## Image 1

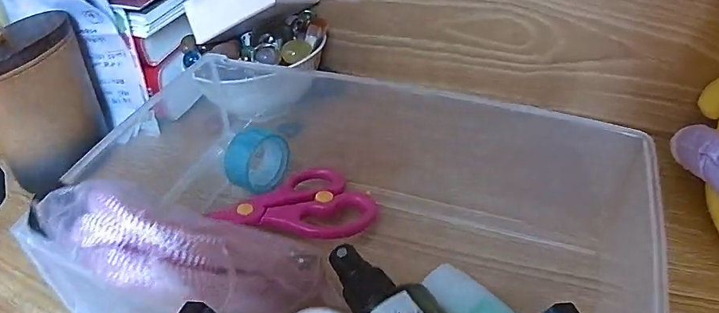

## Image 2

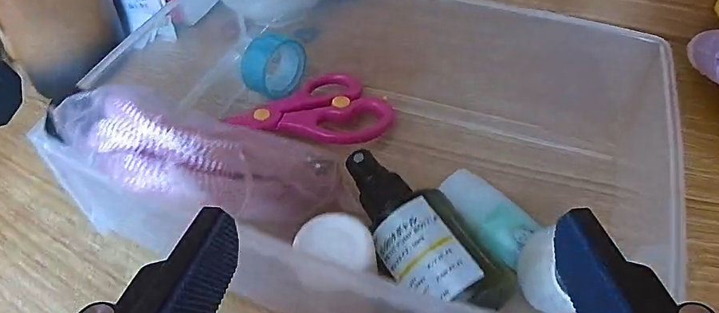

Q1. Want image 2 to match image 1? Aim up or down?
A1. Up.

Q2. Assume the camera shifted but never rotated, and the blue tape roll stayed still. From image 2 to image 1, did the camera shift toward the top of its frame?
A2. Yes.

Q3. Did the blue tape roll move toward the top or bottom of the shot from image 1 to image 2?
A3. Top.

